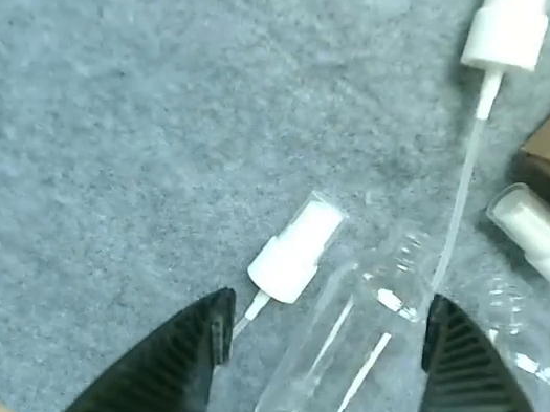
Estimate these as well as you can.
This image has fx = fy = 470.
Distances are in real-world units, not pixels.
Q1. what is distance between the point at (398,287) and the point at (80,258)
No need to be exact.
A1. Roughly 13 centimetres.

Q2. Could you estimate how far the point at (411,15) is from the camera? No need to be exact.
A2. Roughly 16 centimetres.

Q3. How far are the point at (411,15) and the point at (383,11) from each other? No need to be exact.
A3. Roughly 1 centimetre.

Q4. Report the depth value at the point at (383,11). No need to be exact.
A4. Roughly 16 centimetres.

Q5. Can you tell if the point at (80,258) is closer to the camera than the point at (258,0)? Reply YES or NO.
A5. NO.

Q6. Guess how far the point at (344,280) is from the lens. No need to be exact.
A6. Roughly 20 centimetres.

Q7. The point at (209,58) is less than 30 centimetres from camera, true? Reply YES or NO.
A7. YES.

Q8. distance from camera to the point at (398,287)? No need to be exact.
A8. Roughly 20 centimetres.

